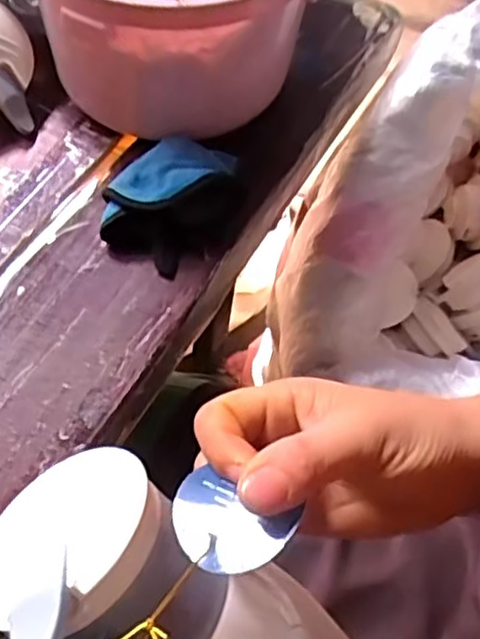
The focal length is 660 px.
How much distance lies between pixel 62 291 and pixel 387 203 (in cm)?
30.5

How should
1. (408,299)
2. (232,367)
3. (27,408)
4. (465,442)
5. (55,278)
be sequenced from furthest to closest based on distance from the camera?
(232,367), (408,299), (55,278), (27,408), (465,442)

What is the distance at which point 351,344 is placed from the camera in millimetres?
613

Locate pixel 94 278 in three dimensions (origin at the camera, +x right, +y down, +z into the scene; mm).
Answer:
(-105, -29, 474)

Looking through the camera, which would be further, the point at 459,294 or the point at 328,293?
the point at 459,294

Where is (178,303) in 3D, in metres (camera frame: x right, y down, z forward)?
(-0.044, -0.011, 0.467)

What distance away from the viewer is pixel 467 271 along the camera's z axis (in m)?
0.761

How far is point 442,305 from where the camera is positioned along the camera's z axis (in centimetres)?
79.1

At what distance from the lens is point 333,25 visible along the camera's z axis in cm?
62.1

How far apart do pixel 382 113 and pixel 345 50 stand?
0.226 feet

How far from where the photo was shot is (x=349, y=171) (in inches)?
23.69

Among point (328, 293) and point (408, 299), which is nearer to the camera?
point (328, 293)

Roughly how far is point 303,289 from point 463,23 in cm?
26.0

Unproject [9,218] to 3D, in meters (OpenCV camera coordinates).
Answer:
(-0.174, -0.076, 0.490)

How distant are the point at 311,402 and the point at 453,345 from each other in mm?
572

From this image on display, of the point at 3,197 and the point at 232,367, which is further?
the point at 232,367

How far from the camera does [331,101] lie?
0.582m

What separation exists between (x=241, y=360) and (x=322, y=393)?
3.020 feet

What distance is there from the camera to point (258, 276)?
114.5 centimetres

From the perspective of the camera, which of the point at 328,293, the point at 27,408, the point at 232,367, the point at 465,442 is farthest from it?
the point at 232,367

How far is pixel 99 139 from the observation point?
21.15 inches

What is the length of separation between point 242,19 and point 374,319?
306 millimetres

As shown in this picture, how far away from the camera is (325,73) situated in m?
0.595
